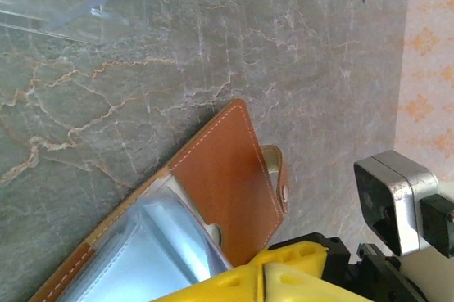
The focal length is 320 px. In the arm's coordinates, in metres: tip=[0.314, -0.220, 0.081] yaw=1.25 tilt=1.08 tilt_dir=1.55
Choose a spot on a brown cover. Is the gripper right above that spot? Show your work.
Brown cover: at (221, 168)
Going straight down, the gripper lands at: (146, 245)
Error right in the picture ~ 0.061 m
Error up in the picture ~ 0.017 m
Picture right, in the arm's axes = (cos(yaw), sin(yaw)) = (cos(1.25), sin(1.25)) = (0.315, 0.949)
Picture up, in the arm's axes = (-sin(yaw), cos(yaw)) = (-0.949, 0.315)
Move = error right * picture right + error up * picture up = 0.061 * (0.315, 0.949) + 0.017 * (-0.949, 0.315) = (0.003, 0.063) m
New position = tip + move = (0.314, -0.220) + (0.003, 0.063) = (0.317, -0.157) m
Length of the move = sqrt(0.003**2 + 0.063**2) = 0.063 m
Lined up (within 0.02 m)? 0.063 >= 0.02, so no
